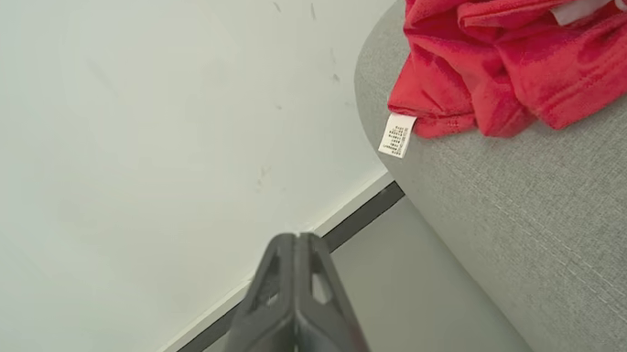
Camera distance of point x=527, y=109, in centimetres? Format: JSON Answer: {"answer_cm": 24.5}
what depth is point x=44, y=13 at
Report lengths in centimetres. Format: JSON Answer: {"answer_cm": 56.5}
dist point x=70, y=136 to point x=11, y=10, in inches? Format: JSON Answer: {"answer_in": 6.5}
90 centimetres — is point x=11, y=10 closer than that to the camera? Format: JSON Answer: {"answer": true}
